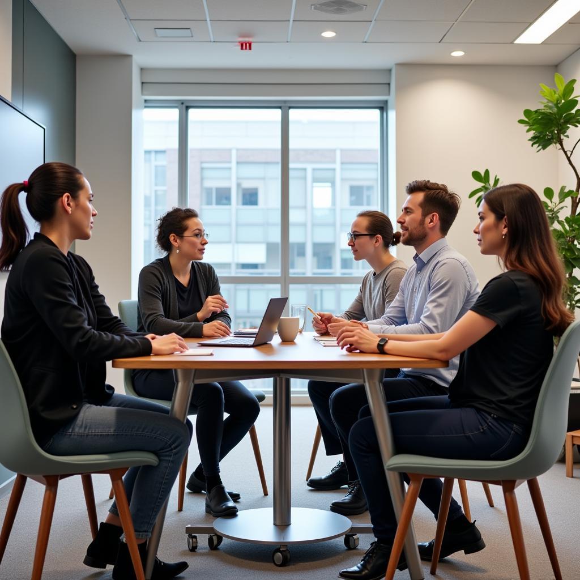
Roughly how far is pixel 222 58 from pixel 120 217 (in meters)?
1.48

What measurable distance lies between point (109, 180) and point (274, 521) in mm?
3526

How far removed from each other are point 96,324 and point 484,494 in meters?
2.01

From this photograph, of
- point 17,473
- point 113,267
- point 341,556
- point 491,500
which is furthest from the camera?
point 113,267

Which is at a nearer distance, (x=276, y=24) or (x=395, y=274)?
(x=395, y=274)

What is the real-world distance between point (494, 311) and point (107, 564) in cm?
147

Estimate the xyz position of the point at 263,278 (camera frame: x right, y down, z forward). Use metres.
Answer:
(-0.23, -0.10, 5.73)

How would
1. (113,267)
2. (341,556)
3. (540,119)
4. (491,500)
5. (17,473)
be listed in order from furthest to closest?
1. (113,267)
2. (540,119)
3. (491,500)
4. (341,556)
5. (17,473)

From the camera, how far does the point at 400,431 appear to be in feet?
6.19

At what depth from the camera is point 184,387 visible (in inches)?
77.4

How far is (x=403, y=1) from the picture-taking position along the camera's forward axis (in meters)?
4.12

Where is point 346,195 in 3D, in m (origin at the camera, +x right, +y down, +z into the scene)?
(0.50, -0.83, 5.86)

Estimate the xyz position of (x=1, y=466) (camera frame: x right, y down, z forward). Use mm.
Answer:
(-1368, 838, 3160)

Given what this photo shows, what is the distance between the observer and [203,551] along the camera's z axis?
7.77 ft

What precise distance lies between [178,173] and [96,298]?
363 centimetres

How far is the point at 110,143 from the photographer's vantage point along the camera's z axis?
5172 mm

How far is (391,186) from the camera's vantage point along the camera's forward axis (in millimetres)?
5574

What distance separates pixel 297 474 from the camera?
3.45 metres

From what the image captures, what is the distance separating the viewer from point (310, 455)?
378 cm

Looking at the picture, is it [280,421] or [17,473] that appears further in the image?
[280,421]

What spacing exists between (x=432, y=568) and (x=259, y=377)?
83 cm

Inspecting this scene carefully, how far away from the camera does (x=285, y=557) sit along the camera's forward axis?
2230mm

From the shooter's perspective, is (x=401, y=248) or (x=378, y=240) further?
(x=401, y=248)
